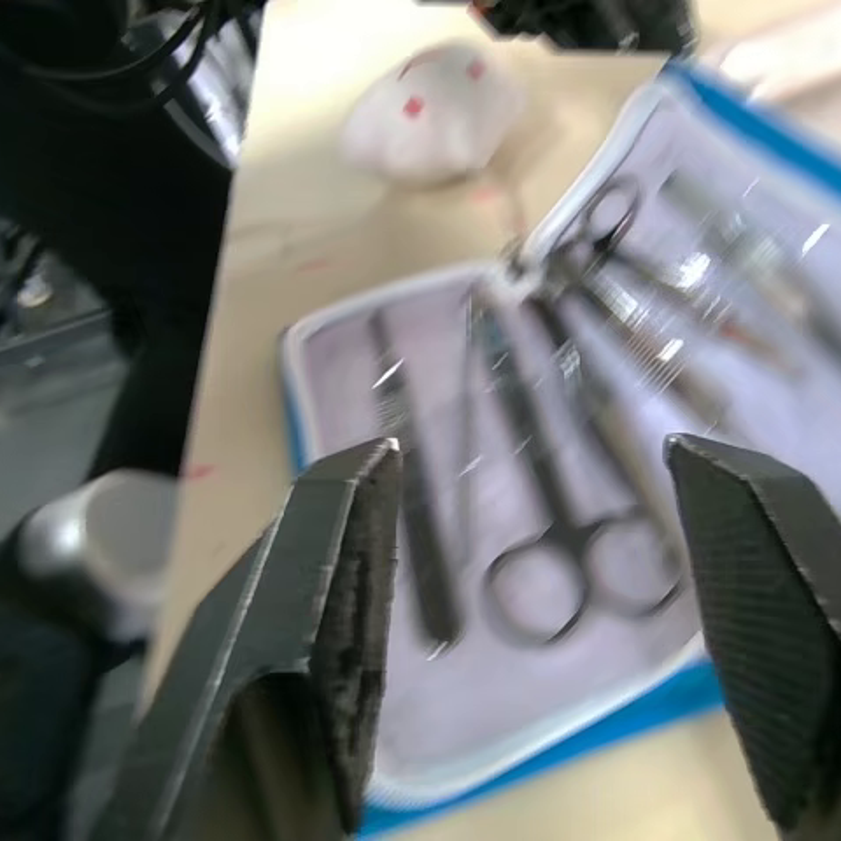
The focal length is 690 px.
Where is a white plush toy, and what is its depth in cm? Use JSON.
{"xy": [433, 121], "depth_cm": 29.8}
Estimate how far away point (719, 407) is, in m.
0.19
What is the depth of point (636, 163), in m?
0.23
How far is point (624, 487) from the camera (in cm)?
18.2
